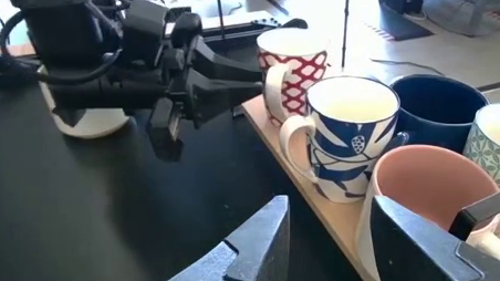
Query: How far would the fingers have to move in a straight line to touch the red-print mug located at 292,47? In cm, please. Leave out the unit.
Result: 32.0
Query: For alignment with the white handle located at 280,71, what lateral step should the arm take? In cm, please. Leave out the unit. Use signs: + is right.
Result: -3.4
Query: Advance the TCP 47 cm along its approach direction: would it remain short of the white handle located at 280,71? Write 1 for yes and 0 for no.
Result: 0
